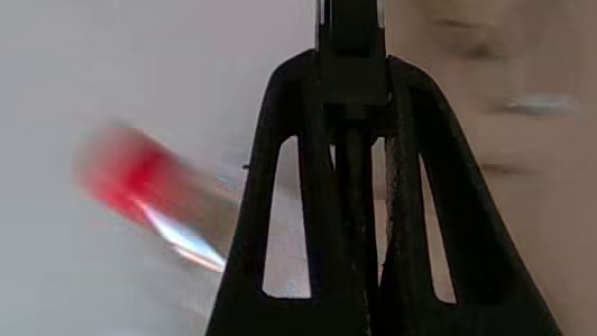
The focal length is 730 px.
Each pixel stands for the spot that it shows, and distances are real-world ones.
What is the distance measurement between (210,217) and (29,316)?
0.191 m

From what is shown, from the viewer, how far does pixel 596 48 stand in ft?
1.410

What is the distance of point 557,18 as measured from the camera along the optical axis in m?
0.464

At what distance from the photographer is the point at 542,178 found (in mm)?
407

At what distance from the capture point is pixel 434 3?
565mm

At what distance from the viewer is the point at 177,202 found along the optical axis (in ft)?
0.956

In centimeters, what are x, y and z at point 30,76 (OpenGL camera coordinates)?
(-16.5, 5.6, -44.5)

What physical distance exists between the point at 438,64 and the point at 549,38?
0.087m

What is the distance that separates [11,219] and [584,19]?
36.7cm

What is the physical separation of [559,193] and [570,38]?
0.368 feet

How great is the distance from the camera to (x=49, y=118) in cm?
45.0

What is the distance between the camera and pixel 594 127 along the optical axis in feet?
1.315

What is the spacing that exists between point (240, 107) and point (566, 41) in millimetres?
236

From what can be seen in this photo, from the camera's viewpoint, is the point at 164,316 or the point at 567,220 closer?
the point at 567,220

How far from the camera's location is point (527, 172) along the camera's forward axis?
1.363 ft

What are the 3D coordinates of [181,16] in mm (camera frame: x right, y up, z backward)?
(-85, 111, -523)

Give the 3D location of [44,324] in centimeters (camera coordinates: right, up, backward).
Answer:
(-15.0, -9.1, -43.6)

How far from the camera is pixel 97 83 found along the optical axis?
1.556ft

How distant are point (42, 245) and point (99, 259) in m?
0.038
